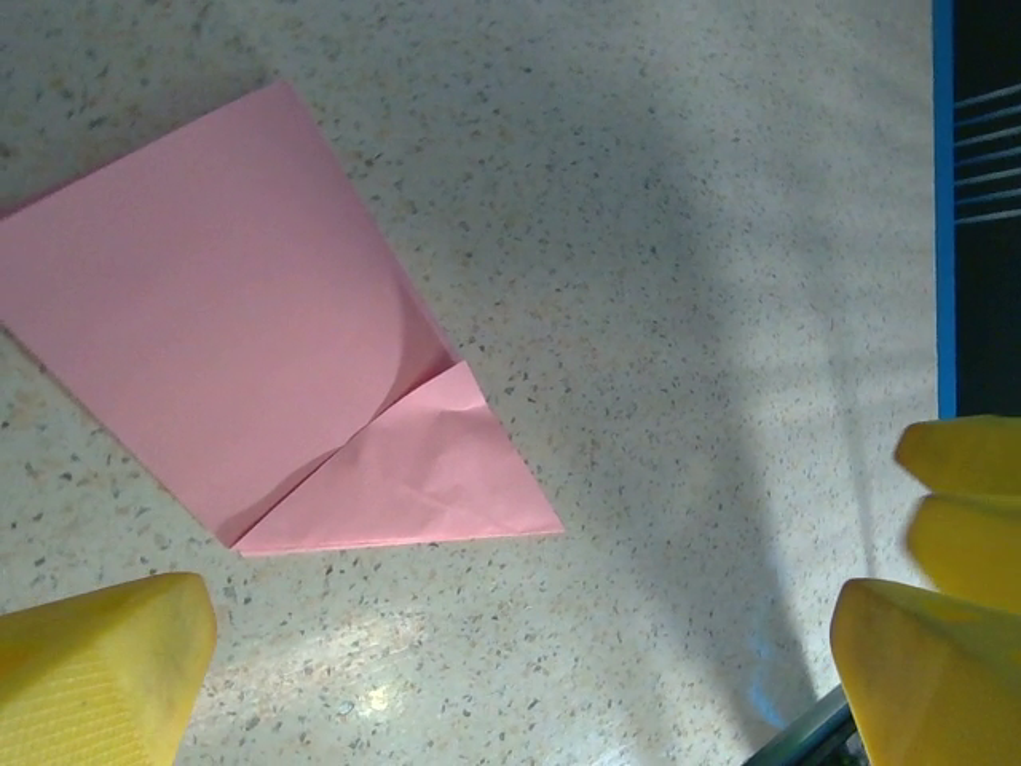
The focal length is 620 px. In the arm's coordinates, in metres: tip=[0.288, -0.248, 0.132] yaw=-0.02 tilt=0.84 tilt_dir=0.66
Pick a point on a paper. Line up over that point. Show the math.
Paper: at (211, 288)
Going straight down, the gripper lands at: (257, 498)
Gap right in the image: about -0.013 m
Gap up in the image: about 0.062 m
Image right, in the arm's axes = (cos(yaw), sin(yaw)) = (cos(-0.02), sin(-0.02)) = (1.000, -0.020)
Image up, in the arm's axes = (-sin(yaw), cos(yaw)) = (0.020, 1.000)
Move = gap right * image right + gap up * image up = -0.013 * (1.000, -0.020) + 0.062 * (0.020, 1.000) = (-0.012, 0.062) m
Goal = tip + move = (0.288, -0.248) + (-0.012, 0.062) = (0.276, -0.186) m
Distance to move = sqrt((-0.012)^2 + 0.062^2) = 0.063 m
Lined up to begin with (within 0.02 m)? 0.063 >= 0.02, so no
